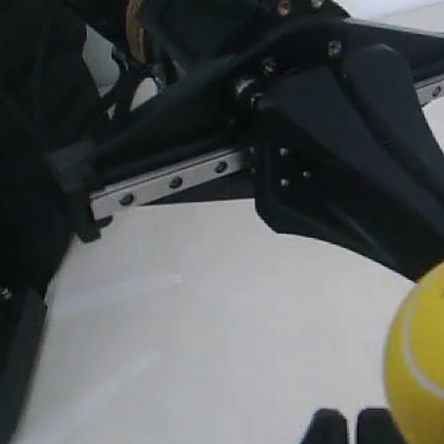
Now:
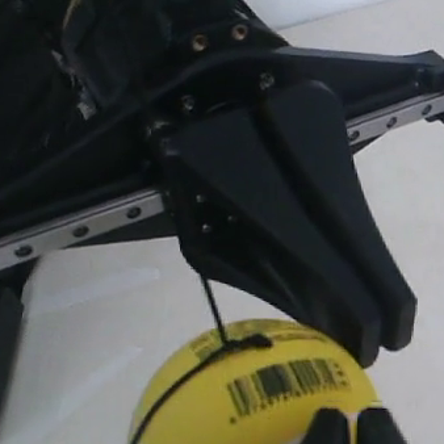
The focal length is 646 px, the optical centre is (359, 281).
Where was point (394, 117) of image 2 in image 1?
moved
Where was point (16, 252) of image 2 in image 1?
moved
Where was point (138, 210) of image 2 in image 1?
moved
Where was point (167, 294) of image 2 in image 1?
[186, 299]
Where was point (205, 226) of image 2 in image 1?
moved
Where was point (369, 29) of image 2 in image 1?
hidden
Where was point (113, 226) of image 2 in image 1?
moved
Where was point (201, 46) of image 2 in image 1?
moved
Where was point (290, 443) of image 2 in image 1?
moved
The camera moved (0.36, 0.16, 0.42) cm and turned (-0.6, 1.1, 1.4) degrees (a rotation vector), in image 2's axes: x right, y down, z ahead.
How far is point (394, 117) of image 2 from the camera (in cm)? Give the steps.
Same point in image 1: it moved, so can't triangulate
Estimated depth: about 21.5 cm
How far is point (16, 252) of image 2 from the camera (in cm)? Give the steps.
Same point in image 1: it moved, so can't triangulate
Estimated depth: about 17.5 cm
